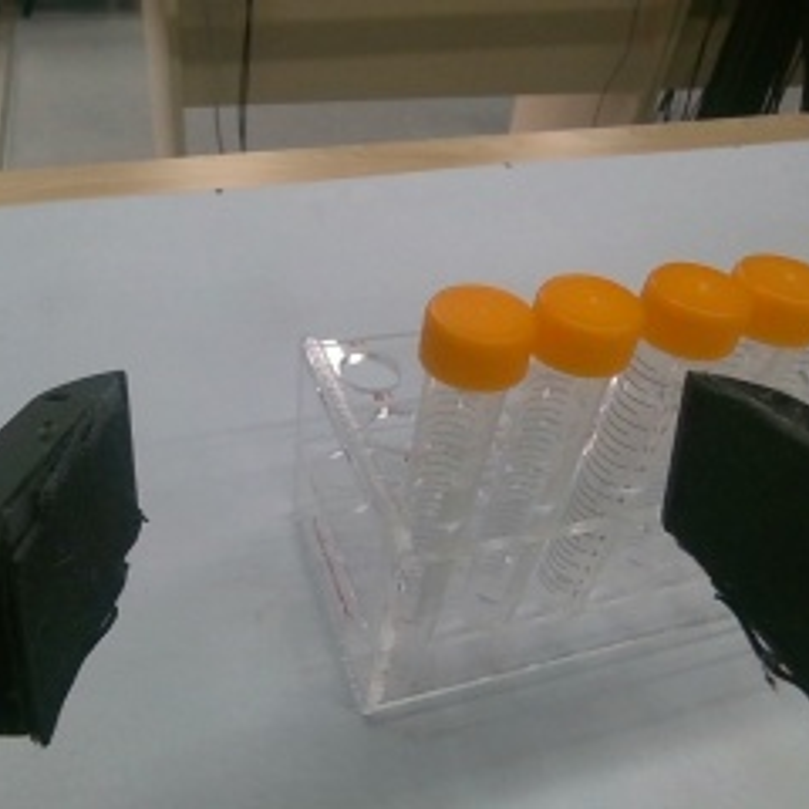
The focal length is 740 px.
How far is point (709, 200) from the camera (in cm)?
47.9
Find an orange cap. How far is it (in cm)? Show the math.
Pixel: (476, 328)
Edge pixels: (422, 329), (529, 346)
Apparent size = √((529 − 422)² + (346 − 329)²) = 108 px
Actual size ≈ 2.0 cm
Depth = focal length × actual size ÷ apparent size = 740 × 2.0 ÷ 108 = 13.7 cm
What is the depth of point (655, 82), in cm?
172.7
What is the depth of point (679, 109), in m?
1.757
